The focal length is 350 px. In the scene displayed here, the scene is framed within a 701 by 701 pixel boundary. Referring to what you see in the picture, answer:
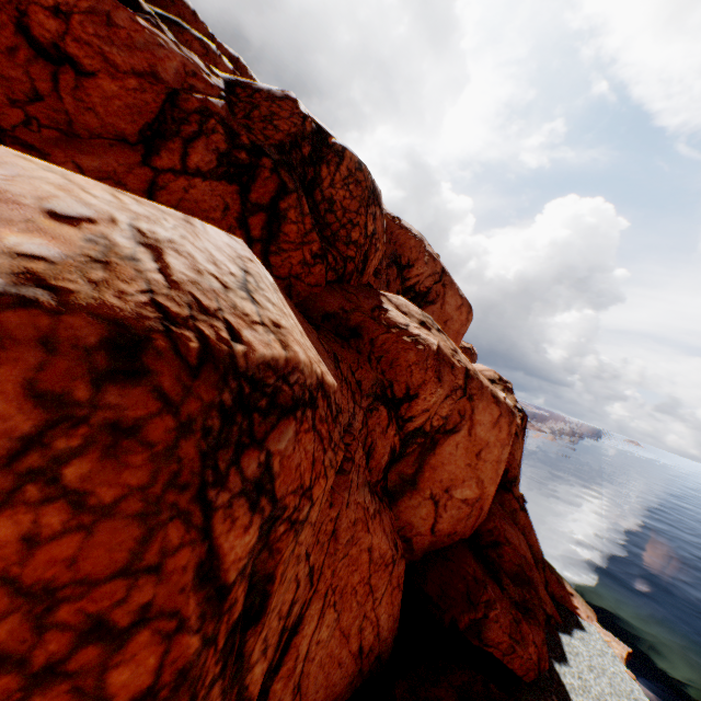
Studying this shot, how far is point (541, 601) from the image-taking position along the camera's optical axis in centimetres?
2186

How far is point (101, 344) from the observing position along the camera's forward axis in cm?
327

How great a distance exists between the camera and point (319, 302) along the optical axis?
50.1ft

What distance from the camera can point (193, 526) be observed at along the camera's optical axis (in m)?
3.91

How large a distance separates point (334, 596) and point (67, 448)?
9.83 m

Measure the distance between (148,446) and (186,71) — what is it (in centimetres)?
1344

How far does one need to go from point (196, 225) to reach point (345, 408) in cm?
738

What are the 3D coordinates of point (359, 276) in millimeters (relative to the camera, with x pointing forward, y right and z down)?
(19000, 505, -4008)

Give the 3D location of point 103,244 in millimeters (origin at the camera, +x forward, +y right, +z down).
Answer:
(4277, -3014, -1290)

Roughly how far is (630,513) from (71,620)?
278ft

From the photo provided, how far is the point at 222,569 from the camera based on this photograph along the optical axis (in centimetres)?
427

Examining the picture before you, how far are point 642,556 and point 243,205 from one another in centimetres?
5957

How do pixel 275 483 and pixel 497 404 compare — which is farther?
pixel 497 404

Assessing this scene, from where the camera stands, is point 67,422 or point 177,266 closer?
point 67,422

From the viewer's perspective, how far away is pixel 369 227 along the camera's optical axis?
1741 centimetres

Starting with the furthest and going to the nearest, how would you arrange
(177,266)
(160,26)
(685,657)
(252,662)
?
(685,657)
(160,26)
(252,662)
(177,266)

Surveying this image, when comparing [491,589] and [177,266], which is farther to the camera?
[491,589]

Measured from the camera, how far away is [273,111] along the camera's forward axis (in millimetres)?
13508

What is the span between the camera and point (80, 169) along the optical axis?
32.2 ft

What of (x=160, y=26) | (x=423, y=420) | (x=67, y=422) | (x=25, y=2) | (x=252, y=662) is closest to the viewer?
(x=67, y=422)

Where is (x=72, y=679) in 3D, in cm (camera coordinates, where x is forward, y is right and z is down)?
(324, -257, 305)

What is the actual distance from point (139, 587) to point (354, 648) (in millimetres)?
11497

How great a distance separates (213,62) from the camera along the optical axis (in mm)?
21359
